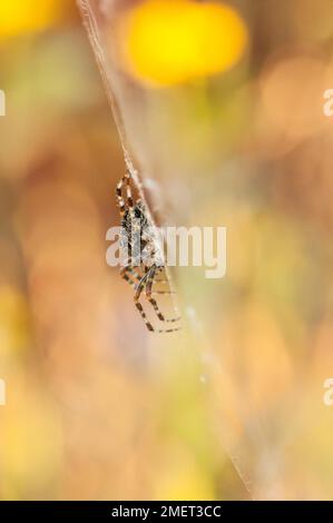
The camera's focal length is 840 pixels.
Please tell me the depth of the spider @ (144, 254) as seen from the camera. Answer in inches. 5.1
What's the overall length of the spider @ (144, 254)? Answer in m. 0.025
